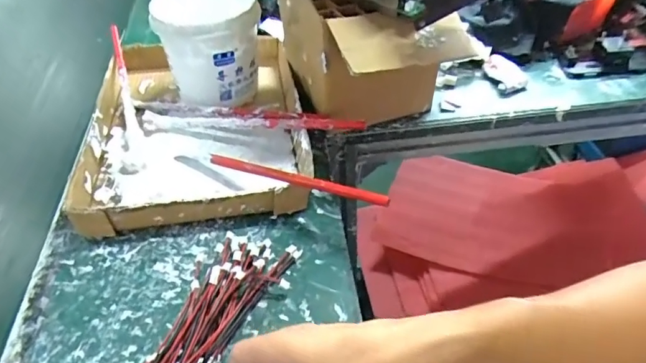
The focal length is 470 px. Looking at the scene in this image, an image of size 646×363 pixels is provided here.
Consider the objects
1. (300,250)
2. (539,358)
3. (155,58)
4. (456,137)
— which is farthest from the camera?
(155,58)

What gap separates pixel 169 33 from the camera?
0.535 meters

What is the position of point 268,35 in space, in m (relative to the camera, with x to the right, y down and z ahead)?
(-0.080, -0.215, 0.699)

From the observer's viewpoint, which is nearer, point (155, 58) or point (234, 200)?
point (234, 200)

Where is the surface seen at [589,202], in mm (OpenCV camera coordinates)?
(579, 45, 1029)

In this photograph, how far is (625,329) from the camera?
0.297 m

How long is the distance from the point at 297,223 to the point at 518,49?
0.408m

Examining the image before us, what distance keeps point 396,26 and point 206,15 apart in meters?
0.223

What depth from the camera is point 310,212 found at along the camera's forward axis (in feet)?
1.570

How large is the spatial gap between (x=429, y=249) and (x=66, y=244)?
2.394 ft

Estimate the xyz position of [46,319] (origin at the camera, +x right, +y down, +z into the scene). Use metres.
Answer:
(-0.232, 0.116, 0.397)

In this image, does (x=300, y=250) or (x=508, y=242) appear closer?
(x=300, y=250)

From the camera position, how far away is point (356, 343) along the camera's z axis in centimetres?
26.4

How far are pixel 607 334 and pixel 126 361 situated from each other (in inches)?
13.46

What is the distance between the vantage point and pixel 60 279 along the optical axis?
0.426 metres

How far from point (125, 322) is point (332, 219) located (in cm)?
20.5

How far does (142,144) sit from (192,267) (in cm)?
19.0

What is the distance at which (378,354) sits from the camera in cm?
25.7

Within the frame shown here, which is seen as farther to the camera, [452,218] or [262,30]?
[452,218]

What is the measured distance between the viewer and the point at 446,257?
3.256ft

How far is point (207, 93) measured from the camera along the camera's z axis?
0.586 meters

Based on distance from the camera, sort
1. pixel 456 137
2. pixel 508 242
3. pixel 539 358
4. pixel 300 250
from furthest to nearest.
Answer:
pixel 508 242, pixel 456 137, pixel 300 250, pixel 539 358

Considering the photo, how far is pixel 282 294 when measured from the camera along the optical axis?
1.334 ft
